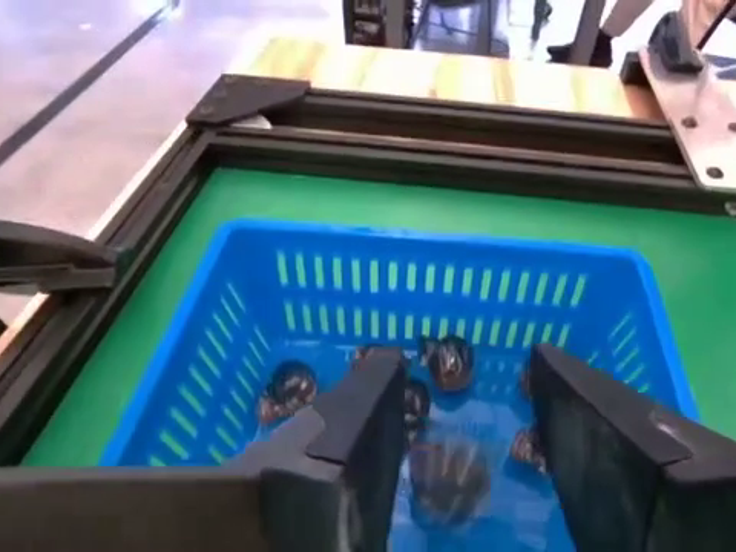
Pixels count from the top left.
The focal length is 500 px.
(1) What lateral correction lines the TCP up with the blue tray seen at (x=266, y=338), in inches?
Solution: Left: 2.9 inches
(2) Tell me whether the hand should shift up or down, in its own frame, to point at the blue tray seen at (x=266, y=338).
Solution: Down
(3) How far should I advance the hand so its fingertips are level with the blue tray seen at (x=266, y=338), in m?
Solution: About 0.088 meters
